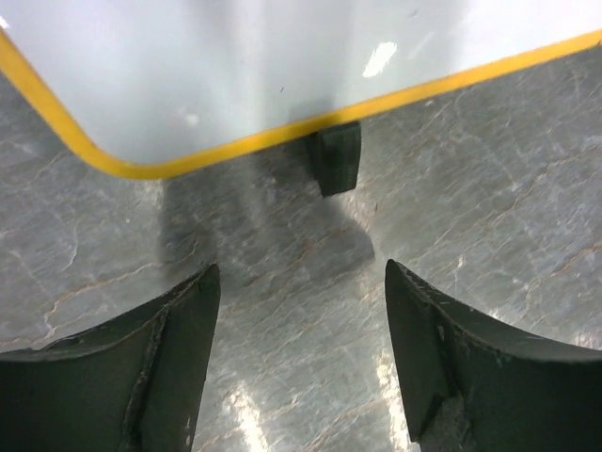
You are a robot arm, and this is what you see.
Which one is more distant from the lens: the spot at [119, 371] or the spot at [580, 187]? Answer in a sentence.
Given the spot at [119, 371] and the spot at [580, 187], the farther one from the lens is the spot at [580, 187].
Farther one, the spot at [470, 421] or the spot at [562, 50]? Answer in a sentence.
Between the spot at [470, 421] and the spot at [562, 50], the one lying at greater depth is the spot at [562, 50].
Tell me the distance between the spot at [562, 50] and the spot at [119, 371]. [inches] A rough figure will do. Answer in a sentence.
A straight line from the spot at [562, 50] to the spot at [119, 371] would be 6 inches long.
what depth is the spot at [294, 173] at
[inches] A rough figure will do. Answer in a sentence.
The picture puts the spot at [294, 173] at a depth of 6 inches.
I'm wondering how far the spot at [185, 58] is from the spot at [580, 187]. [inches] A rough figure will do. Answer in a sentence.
The direct distance between the spot at [580, 187] and the spot at [185, 58] works out to 7 inches.
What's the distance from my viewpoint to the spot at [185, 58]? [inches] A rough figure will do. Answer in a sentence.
Along the camera's viewing axis, the spot at [185, 58] is 4 inches out.
